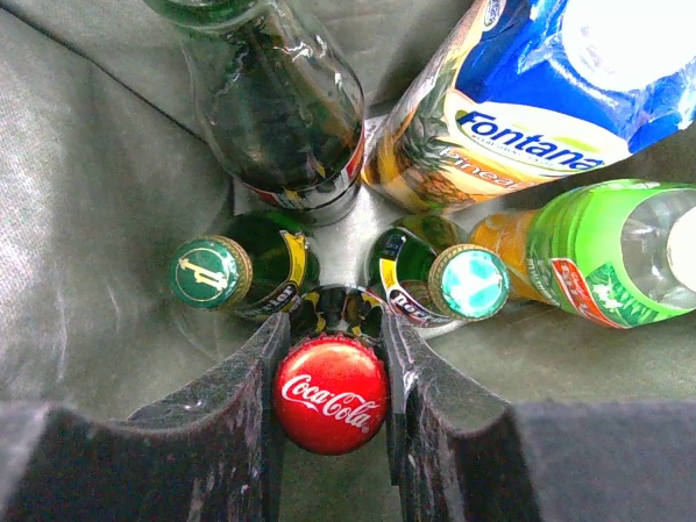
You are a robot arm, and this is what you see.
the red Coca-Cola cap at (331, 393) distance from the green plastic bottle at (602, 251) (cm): 12.3
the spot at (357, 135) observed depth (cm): 17.9
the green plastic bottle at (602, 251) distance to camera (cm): 16.7
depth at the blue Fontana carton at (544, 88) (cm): 13.0
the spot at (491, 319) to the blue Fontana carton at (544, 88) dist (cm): 20.6
